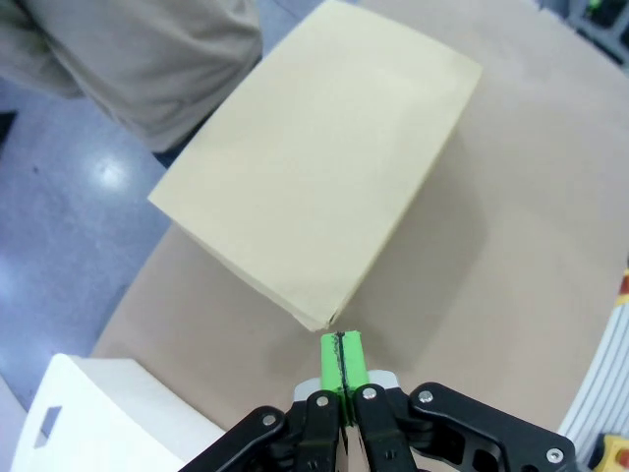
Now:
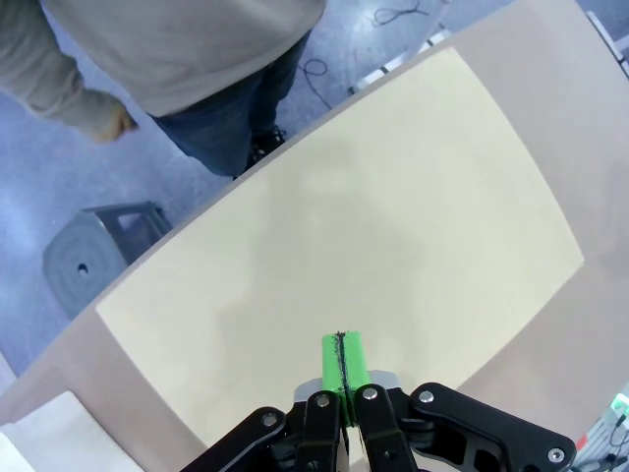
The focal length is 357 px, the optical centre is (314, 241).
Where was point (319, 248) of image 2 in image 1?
[289, 110]
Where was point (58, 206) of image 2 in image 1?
[100, 317]
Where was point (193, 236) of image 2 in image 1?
[210, 132]
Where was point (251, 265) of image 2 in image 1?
[250, 134]
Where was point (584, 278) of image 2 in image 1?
[533, 124]
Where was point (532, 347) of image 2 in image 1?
[518, 186]
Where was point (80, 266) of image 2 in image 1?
hidden
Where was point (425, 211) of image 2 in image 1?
[347, 74]
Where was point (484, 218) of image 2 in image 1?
[388, 66]
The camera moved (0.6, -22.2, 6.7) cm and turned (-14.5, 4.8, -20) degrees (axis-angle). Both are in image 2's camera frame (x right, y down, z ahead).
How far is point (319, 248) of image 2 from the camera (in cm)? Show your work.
Same point in image 1: (289, 110)
Lens distortion: small
Corrected for the turn = (289, 110) rotated by (14.5, -4.8, 20) degrees = (324, -11)
Disparity in y = -11 − 248 = -259 px
Pixels from centre = -11 − 241 = -252 px
Depth = (focal length × move down − pixels from centre × move ahead) ÷ disparity = (357 × (-22.2) − (-252) × 6.7) ÷ (-259) = (-7925.4 − (-1688.4)) ÷ (-259) = -6237 ÷ (-259) = 24.1 cm
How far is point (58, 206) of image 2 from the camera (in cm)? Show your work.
Same point in image 1: (100, 317)
Lens distortion: too large to triangulate
Depth by eye ≈ 125.4 cm
